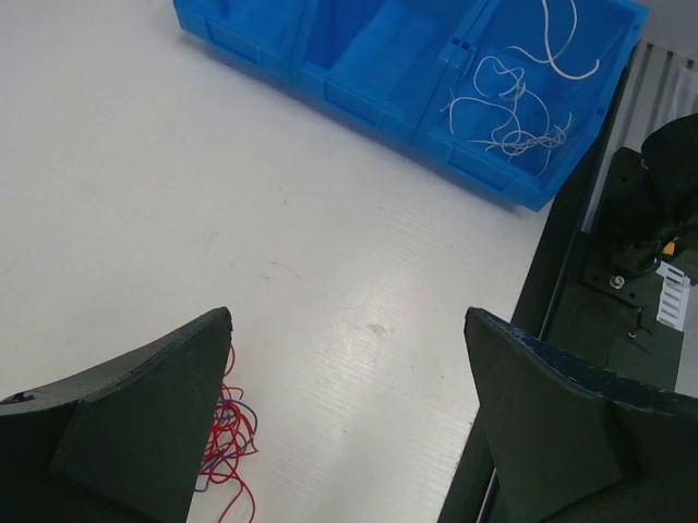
> please estimate depth for pixel column 261, row 300
Roughly 41cm from the viewpoint.
> Quick one: depth of pixel column 413, row 307?
Depth: 42cm.
> Does the gap between the lens and pixel column 280, row 398 exceed 20cm? (Y/N)
Y
> How long would a straight line from pixel column 261, row 300 to pixel column 171, row 97 be?
The distance is about 26cm.
> distance camera pixel column 251, row 502
Around 34cm.
> Seen from the camera, which is farther off, pixel column 220, row 162 or pixel column 414, row 59?
Pixel column 414, row 59, I'd say.
